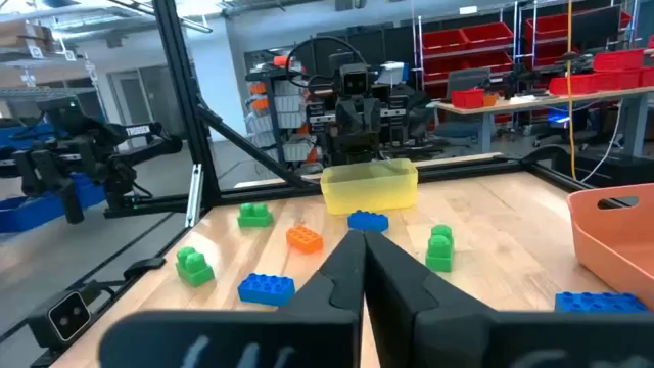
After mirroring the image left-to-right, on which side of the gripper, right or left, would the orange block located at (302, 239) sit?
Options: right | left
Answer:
right
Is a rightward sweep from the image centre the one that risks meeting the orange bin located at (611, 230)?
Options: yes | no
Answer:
yes
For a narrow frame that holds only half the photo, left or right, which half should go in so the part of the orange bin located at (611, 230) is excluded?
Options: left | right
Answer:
left
